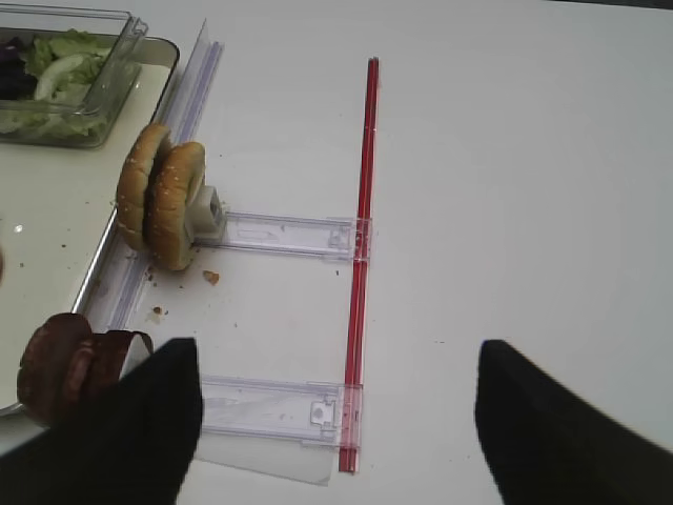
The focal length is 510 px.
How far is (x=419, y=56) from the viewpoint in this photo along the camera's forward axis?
0.55m

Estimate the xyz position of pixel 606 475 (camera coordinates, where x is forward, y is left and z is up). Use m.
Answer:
(0.068, -0.035, -0.031)

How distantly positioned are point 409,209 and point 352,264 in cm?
7.3

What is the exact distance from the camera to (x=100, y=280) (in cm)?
37.5

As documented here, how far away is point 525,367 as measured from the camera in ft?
0.33

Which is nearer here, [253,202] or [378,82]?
[253,202]

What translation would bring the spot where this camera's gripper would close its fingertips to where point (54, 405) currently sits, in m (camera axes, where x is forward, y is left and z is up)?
(0.147, 0.146, -0.054)

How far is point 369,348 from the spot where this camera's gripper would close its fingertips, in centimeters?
24.0

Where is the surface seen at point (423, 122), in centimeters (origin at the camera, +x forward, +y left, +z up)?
(48.8, -7.9, 10.8)

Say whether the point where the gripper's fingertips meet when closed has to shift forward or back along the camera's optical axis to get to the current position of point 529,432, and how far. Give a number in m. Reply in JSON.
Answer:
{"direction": "back", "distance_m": 0.029}

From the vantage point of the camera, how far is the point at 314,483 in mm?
304

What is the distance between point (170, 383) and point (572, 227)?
394mm

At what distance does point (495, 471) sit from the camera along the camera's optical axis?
10.7 cm

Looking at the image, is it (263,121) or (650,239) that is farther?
(263,121)

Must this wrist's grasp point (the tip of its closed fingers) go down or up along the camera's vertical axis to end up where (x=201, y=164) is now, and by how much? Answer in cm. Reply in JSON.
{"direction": "up", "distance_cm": 8.3}

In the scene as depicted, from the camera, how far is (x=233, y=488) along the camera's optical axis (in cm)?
30.1

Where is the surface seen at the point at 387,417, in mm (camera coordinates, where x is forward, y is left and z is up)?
(328, -31, -115)

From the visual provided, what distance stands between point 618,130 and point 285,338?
37.3 centimetres

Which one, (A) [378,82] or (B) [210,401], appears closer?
(B) [210,401]

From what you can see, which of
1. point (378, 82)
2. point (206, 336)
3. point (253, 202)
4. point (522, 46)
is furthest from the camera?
point (522, 46)

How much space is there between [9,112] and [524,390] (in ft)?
1.54

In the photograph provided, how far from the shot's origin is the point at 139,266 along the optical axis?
0.38 meters

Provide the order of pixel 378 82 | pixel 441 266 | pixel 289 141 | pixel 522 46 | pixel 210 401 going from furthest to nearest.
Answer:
pixel 522 46 > pixel 378 82 > pixel 289 141 > pixel 441 266 > pixel 210 401

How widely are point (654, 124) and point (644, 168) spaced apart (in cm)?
6.6

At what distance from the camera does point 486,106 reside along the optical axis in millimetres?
505

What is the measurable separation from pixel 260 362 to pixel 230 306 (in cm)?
4.8

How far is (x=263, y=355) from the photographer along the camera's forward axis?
34.8cm
